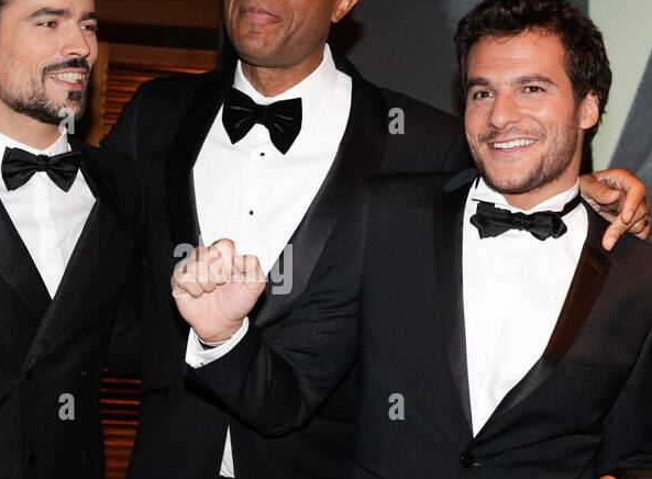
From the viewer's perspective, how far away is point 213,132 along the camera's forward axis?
2992 millimetres

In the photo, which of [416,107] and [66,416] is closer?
[66,416]

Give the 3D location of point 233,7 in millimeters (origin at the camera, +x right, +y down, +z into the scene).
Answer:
(-201, -501, 2987)

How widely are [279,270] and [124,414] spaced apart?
303 cm

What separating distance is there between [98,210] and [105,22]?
6863 millimetres

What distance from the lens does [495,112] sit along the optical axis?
96.2 inches

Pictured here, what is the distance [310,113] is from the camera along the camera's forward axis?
2983 millimetres

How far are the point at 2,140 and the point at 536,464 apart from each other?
1.20 m

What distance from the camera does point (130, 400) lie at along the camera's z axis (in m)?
5.66

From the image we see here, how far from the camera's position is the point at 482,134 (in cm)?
245

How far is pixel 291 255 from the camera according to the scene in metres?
2.79

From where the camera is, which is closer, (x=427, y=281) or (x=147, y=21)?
(x=427, y=281)

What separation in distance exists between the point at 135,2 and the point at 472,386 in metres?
7.35

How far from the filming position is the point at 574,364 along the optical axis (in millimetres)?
2342

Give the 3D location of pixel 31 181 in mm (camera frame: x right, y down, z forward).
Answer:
(-582, -115, 2690)

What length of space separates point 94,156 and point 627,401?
3.76 feet

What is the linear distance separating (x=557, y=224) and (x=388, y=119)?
26.3 inches

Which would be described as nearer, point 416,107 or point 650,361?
point 650,361

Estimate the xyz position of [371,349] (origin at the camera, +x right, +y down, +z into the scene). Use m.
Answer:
(0.08, 0.20, 2.44)

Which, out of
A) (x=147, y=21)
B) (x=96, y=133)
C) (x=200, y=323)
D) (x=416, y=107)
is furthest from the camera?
(x=147, y=21)

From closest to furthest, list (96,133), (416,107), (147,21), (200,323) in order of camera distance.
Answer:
(200,323) < (416,107) < (96,133) < (147,21)

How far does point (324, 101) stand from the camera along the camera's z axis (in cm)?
301

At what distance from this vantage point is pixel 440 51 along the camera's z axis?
4011 millimetres
